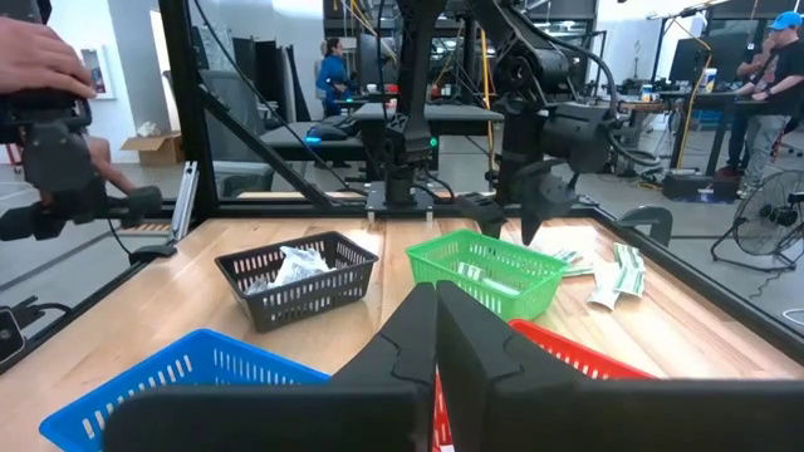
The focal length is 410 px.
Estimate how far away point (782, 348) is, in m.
0.392
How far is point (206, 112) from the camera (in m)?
0.790
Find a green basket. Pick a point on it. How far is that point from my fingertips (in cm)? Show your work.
Where the fingertips would meet: pixel (440, 297), depth ≈ 10.9 cm
Green basket: pixel (525, 270), depth ≈ 48.1 cm
Forward = object depth - fingertip depth = 48.1 - 10.9 = 37.2 cm
Right of the fingertips ≈ 13.6 cm
Down from the fingertips ≈ 3.2 cm
Distance = sqrt(forward^2 + right^2 + down^2) = sqrt(37.2^2 + 13.6^2 + 3.2^2) = 39.7 cm
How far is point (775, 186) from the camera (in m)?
2.489
